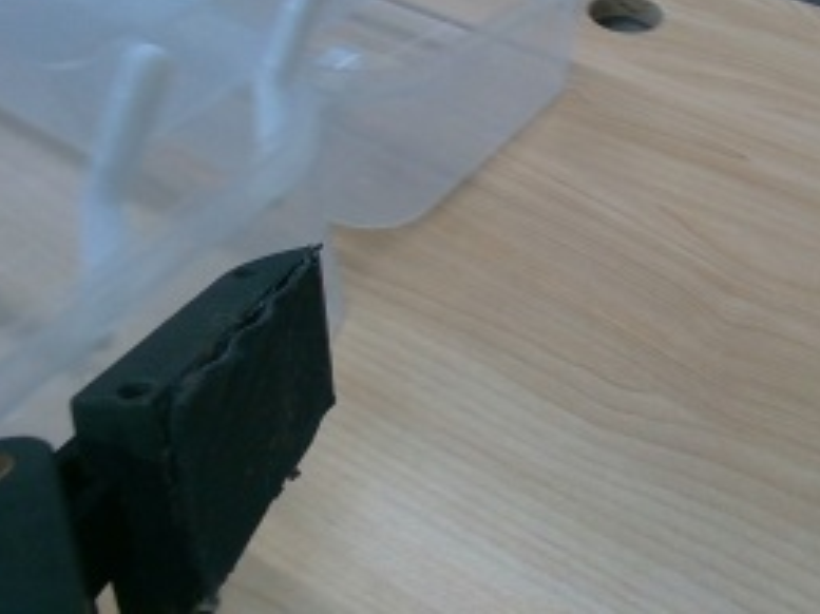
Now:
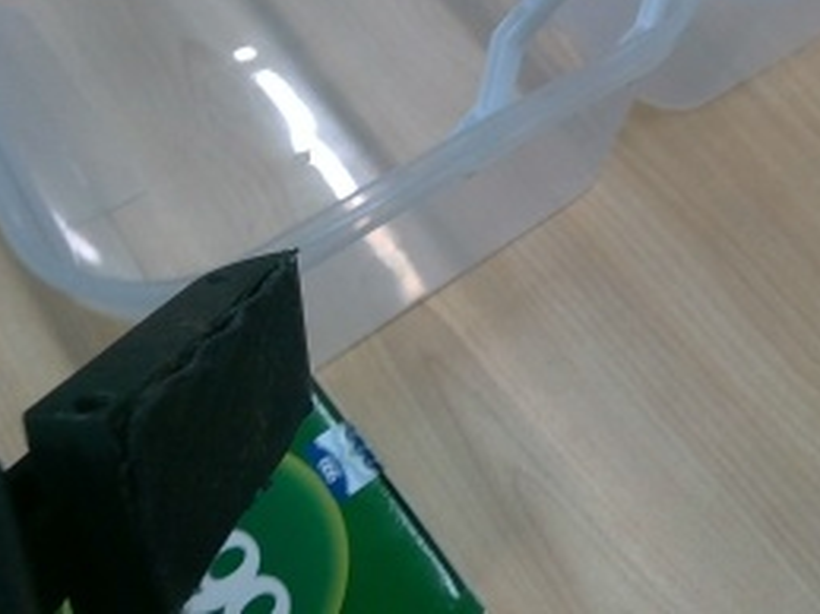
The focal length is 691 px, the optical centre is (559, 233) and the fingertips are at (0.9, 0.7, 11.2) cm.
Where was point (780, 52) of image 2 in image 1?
[493, 141]
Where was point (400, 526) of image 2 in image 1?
out of view
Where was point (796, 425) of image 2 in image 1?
[614, 481]
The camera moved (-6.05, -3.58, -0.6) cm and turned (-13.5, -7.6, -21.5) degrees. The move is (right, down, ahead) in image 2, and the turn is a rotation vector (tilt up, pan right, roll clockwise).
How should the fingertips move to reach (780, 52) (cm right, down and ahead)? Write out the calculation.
Same point in image 1: (493, 141)
Lens distortion: small
With the camera's turn undone = (493, 141) rotated by (13.5, 7.6, 21.5) degrees = (654, -31)
Shift in x = 654 - 780 = -126 px
Pixels from centre = 654 - 559 = 95 px
Depth = (focal length × move right - pixels from centre × move ahead) / shift = (691 × (-6.05) - 95 × (-0.6)) / (-126) = (-4180.55 - (-57)) / (-126) = -4123.55 / (-126) = 32.7 cm
Right of the camera = (x - centre x) × depth / focal length = (780 - 559) × 32.7 / 691 = 10.5 cm
Down from the camera = (y - centre y) × depth / focal length = (52 - 233) × 32.7 / 691 = -8.6 cm
Offset = (right, down, depth) - fingertips = (10.5, -8.6, 32.7) - (0.9, 0.7, 11.2) = (9.6, -9.3, 21.5) cm
Would closing now pinch that exact spot? no
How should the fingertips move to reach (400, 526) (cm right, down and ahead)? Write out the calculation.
Same point in image 1: out of view, so can't triangulate
Depth by eye ≈ 14.9 cm
Right of the camera = (x - centre x) × depth / focal length = (400 - 559) × 14.9 / 691 = -3.4 cm
Down from the camera = (y - centre y) × depth / focal length = (526 - 233) × 14.9 / 691 = 6.3 cm
Offset = (right, down, depth) - fingertips = (-3.4, 6.3, 14.9) - (0.9, 0.7, 11.2) = (-4.3, 5.6, 3.7) cm
Would closing now pinch that exact spot? no
